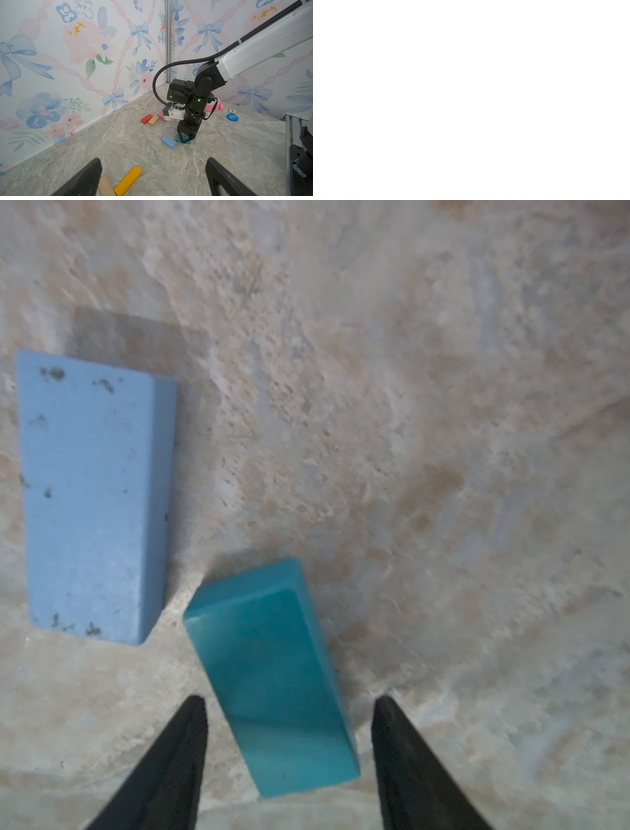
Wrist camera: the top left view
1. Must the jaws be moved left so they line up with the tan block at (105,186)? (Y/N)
Y
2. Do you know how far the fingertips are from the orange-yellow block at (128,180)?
Looks like 31.7 centimetres.
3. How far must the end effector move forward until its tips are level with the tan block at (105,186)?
Still 12.3 centimetres.
